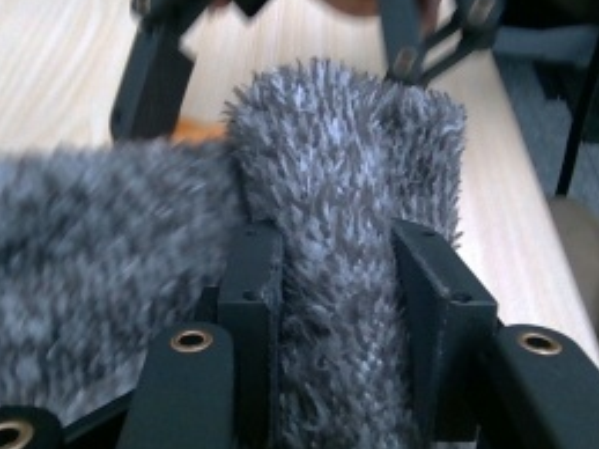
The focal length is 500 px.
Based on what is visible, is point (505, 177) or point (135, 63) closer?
point (135, 63)

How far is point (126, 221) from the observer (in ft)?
0.290

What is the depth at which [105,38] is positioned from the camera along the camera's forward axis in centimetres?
32.1

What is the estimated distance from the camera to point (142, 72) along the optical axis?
0.151m

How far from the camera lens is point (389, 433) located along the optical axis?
7.7 centimetres

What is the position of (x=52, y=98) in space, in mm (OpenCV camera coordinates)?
(-142, -72, 283)

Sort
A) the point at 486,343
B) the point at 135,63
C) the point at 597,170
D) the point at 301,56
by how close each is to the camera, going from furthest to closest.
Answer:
the point at 597,170 > the point at 301,56 > the point at 135,63 > the point at 486,343

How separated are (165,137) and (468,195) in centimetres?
14.7

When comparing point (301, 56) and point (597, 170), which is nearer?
point (301, 56)

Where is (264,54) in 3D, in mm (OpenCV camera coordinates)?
(-22, -106, 312)

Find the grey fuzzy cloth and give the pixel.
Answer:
[343,237]

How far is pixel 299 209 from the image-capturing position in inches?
3.43

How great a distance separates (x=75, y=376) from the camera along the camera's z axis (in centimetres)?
8.6

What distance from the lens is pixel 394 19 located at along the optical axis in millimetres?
133

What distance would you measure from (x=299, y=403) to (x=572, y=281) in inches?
7.03

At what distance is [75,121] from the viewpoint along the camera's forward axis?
10.69 inches

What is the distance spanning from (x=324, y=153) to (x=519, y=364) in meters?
0.047

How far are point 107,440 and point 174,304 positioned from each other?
2.9 cm
